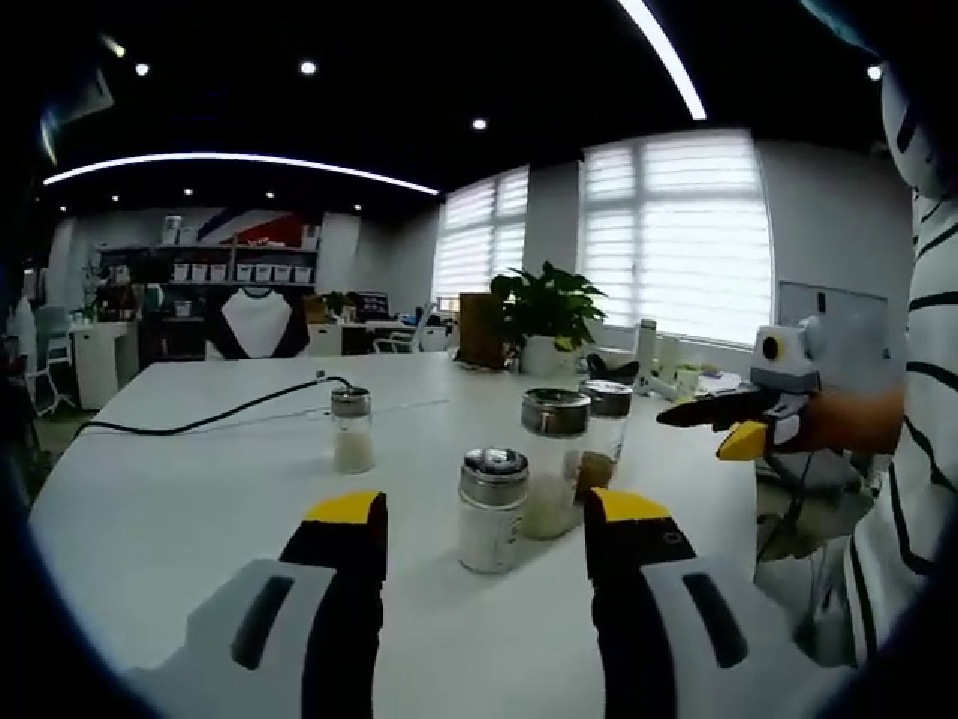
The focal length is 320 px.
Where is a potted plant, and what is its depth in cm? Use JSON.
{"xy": [547, 307], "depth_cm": 95.3}
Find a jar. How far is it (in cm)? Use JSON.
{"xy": [494, 478], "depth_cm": 17.7}
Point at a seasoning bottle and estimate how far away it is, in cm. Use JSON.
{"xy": [351, 403], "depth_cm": 29.6}
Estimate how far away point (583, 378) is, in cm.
98.4
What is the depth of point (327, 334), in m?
2.562
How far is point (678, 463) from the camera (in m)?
0.374
